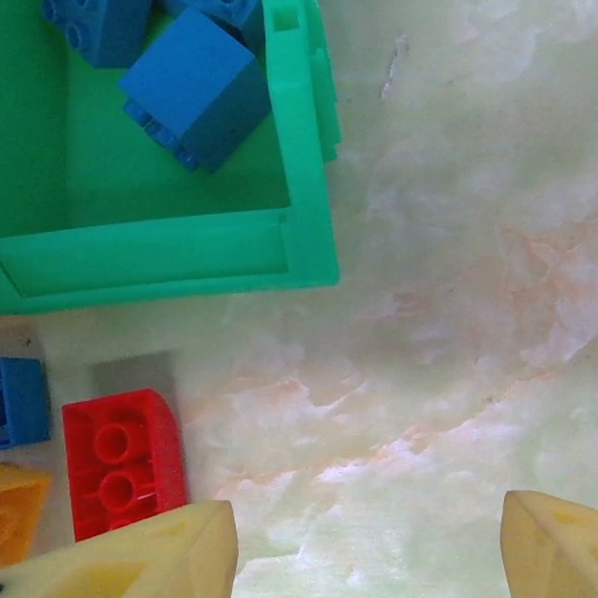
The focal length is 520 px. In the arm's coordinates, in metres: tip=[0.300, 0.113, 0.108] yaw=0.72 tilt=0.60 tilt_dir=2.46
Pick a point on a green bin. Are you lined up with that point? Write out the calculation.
Green bin: at (125, 248)
Going straight down, the gripper lands at: (397, 457)
Offset right in the image ≈ -0.079 m
Offset up in the image ≈ 0.068 m
Image right, in the arm's axes = (cos(yaw), sin(yaw)) = (cos(0.72), sin(0.72)) = (0.752, 0.659)
Image up, in the arm's axes = (-sin(yaw), cos(yaw)) = (-0.659, 0.752)
Move = offset right * image right + offset up * image up = -0.079 * (0.752, 0.659) + 0.068 * (-0.659, 0.752) = (-0.104, -0.001) m
Goal = tip + move = (0.300, 0.113) + (-0.104, -0.001) = (0.196, 0.112) m
Distance to move = sqrt((-0.104)^2 + (-0.001)^2) = 0.104 m
Lined up (within 0.02 m)? 0.104 >= 0.02, so no
